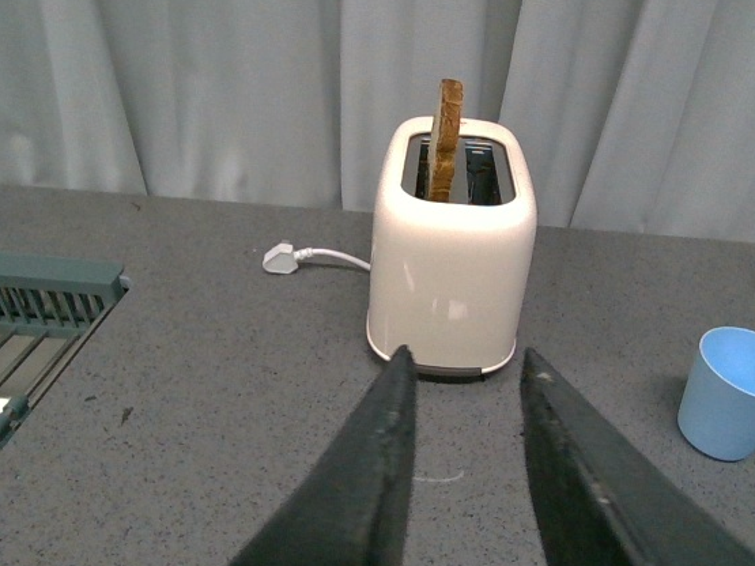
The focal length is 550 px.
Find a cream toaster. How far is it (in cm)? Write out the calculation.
Pixel: (452, 257)
Endpoints: (373, 240), (530, 253)
Size in the image = √((530 - 373)² + (253 - 240)²) = 158 px
True size ≈ 12.2 cm
Distance from the camera = focal length · true size / size in the image = 550 · 12.2 / 158 = 42.5 cm
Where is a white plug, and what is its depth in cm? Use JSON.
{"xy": [284, 257], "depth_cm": 59.3}
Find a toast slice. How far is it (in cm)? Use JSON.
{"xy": [446, 139], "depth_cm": 39.2}
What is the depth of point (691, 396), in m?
0.42
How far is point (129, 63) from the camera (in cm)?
65.1
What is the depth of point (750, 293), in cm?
62.1
